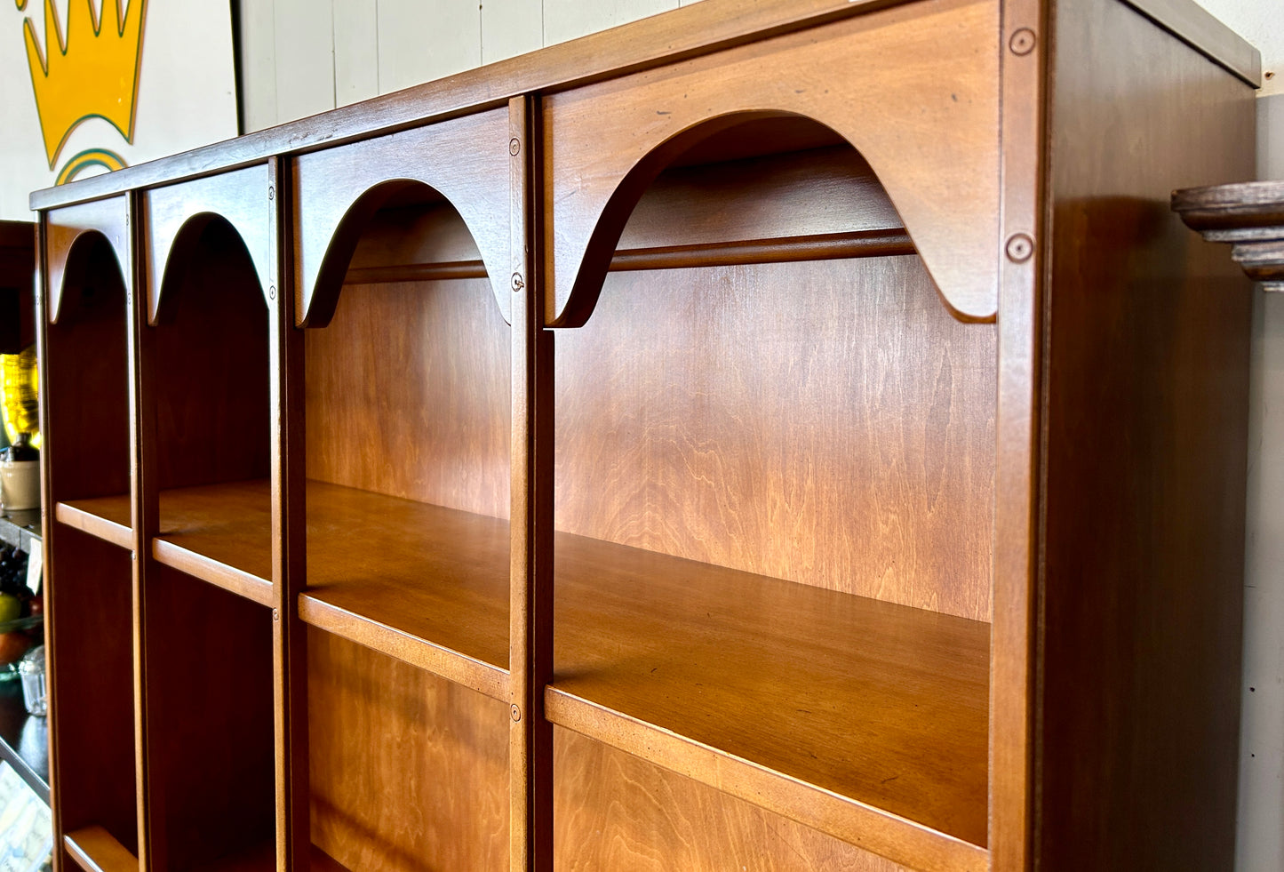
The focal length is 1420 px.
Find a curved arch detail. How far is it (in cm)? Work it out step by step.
Location: (389, 173)
Endpoints: (297, 240), (510, 158)
Size in pixels = √((510 - 297)² + (240 - 158)²) = 228 px
Real size ≈ 18.0 cm
Distance = focal length × real size / size in pixels = 1420 × 18.0 / 228 = 112.1 cm
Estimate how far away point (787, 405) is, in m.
1.205
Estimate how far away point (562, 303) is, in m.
0.992
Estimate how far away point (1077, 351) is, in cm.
78.8
